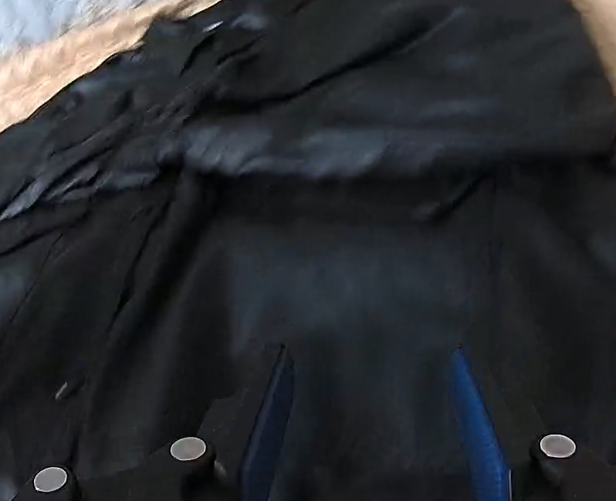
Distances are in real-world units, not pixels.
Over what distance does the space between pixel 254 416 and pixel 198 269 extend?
0.155 metres

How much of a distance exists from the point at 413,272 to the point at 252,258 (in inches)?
3.05

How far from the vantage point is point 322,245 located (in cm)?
21.2

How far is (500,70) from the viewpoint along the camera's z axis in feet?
0.830

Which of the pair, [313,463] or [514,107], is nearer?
[313,463]

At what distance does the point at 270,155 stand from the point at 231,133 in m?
0.039

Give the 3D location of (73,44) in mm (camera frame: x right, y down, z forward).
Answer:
(-309, -257, 518)

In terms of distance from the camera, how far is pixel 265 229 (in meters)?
0.237

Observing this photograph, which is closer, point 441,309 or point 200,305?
point 441,309

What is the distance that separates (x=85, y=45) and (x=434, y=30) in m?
0.444

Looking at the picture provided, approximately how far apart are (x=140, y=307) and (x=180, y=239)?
1.92 inches

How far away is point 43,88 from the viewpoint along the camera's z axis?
541 millimetres

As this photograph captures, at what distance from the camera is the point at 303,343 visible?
188 millimetres

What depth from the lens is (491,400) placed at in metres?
0.087

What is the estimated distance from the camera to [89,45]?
1.703 ft

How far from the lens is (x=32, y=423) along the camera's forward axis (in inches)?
8.09

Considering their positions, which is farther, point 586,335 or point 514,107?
point 514,107

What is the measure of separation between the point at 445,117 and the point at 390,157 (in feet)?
0.140

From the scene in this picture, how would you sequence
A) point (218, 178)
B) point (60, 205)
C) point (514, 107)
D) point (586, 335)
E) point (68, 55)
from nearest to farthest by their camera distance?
point (586, 335)
point (514, 107)
point (218, 178)
point (60, 205)
point (68, 55)

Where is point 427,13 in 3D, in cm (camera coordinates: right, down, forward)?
(8.5, -17.7, 31.5)

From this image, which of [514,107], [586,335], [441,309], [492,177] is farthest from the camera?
[514,107]

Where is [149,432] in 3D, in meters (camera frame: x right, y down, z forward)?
(-0.066, 0.074, 0.178)

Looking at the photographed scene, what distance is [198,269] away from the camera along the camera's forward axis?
236 mm
